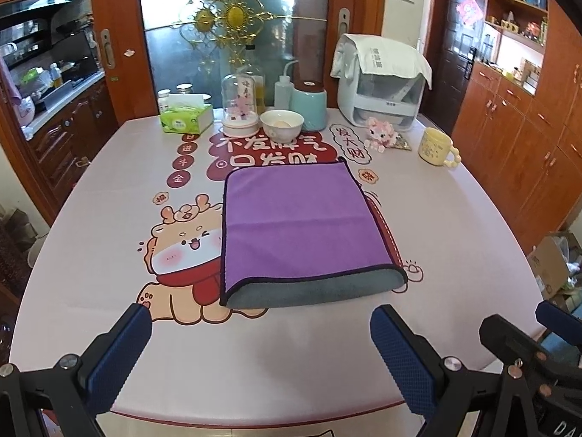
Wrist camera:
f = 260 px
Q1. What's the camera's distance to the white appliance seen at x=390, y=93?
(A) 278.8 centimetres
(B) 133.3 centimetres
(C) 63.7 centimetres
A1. C

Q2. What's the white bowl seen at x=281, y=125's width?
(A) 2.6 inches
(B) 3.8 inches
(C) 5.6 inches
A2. B

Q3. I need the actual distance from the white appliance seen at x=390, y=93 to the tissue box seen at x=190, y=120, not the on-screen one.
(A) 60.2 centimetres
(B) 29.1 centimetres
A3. A

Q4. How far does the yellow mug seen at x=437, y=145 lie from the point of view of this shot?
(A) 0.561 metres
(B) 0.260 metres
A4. A

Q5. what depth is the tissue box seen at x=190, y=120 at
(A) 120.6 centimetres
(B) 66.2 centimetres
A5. B

